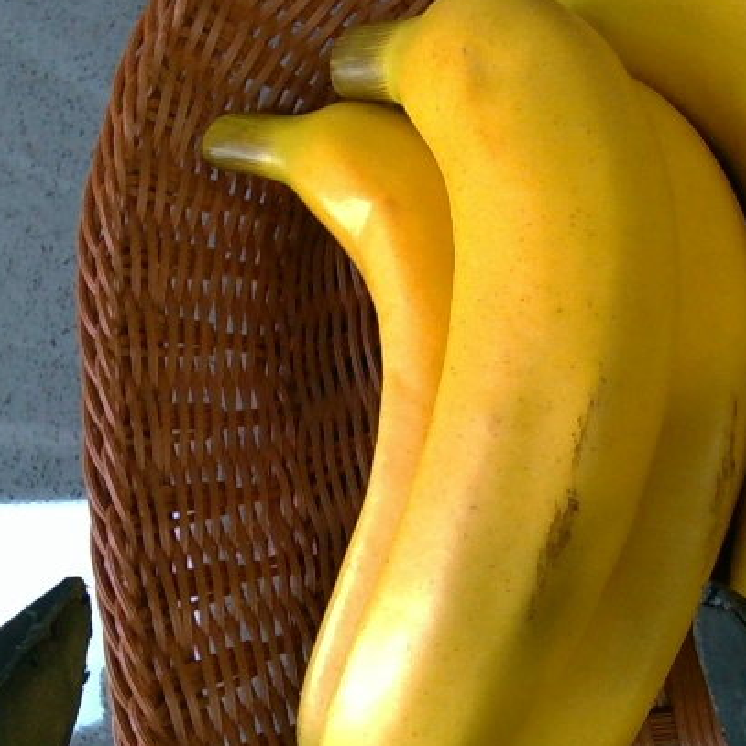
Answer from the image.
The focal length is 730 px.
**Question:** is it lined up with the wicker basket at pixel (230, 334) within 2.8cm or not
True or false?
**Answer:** false

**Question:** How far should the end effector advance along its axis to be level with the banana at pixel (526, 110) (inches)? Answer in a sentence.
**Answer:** Along the gripper's pointing direction, the banana at pixel (526, 110) lies ahead of the fingertips by 2.3in.

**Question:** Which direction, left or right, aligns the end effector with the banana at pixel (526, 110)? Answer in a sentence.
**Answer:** Aligning the TCP with the banana at pixel (526, 110) requires a shift to the right.

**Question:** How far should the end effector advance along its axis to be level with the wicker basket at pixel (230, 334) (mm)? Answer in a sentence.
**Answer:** The forward distance from the fingertips along the gripper's axis to the wicker basket at pixel (230, 334) is 133mm.

